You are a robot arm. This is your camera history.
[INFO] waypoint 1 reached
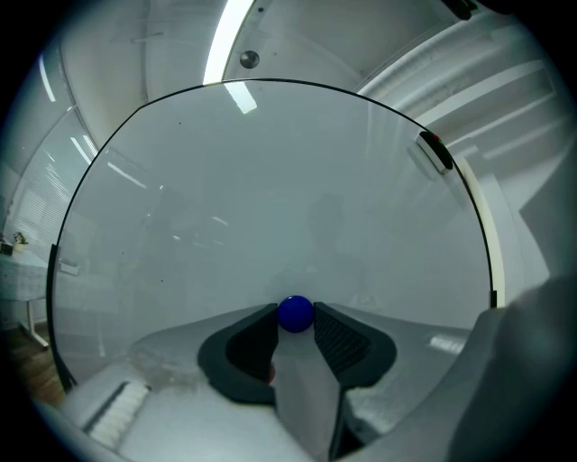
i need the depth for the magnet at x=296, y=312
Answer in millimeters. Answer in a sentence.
I'd estimate 103mm.
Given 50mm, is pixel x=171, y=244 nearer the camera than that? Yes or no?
no
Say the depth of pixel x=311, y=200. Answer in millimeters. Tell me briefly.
Approximately 134mm.
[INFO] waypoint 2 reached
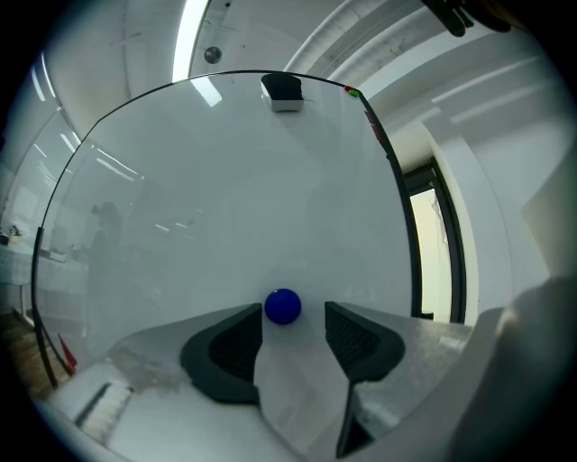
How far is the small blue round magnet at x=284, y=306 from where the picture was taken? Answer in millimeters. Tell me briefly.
Depth: 103mm.
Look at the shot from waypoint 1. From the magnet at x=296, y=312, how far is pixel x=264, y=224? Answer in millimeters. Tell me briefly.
~80mm
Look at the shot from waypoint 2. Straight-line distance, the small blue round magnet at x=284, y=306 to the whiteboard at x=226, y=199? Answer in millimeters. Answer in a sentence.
They're about 111mm apart.
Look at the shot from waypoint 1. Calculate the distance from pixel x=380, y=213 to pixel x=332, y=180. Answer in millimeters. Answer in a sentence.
That's roughly 67mm.
